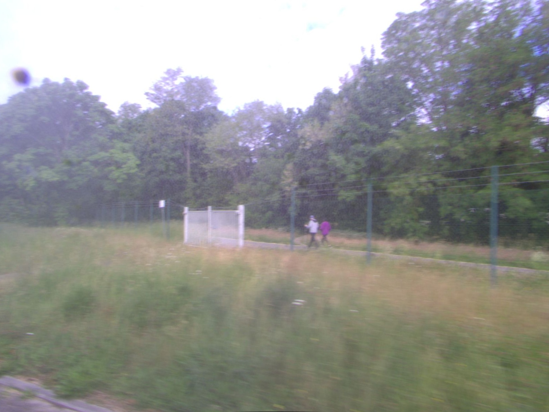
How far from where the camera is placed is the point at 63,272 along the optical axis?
579cm

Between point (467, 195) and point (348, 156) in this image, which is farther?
point (348, 156)

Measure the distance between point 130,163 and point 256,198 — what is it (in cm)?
1142

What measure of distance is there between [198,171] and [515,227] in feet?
122

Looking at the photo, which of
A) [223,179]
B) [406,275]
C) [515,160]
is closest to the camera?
[406,275]

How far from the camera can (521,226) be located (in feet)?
56.7

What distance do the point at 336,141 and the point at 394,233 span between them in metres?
7.50

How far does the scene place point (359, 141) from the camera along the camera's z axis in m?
20.8

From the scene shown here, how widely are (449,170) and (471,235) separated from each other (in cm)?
451

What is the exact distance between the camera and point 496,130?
15.3 m

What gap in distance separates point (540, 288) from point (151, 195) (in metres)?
60.0

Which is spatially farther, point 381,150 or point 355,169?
point 355,169

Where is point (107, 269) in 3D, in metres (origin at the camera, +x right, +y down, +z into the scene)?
(-3.22, 1.17, 6.47)

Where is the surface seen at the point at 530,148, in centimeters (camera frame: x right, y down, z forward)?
(1112, -240, 1461)

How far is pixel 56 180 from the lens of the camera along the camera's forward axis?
2909 centimetres

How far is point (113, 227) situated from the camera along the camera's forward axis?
2437 centimetres

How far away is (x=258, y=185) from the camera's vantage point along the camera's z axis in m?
36.1

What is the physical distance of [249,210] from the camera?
31.4m

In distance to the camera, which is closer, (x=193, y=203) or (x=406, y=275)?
(x=406, y=275)

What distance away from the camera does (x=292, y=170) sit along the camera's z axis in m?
26.6

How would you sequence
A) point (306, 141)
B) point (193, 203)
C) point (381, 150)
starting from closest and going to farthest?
point (381, 150) < point (306, 141) < point (193, 203)

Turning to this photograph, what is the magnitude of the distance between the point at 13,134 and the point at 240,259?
3031 cm

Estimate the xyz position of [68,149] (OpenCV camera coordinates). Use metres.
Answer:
(-18.38, -4.80, 30.22)
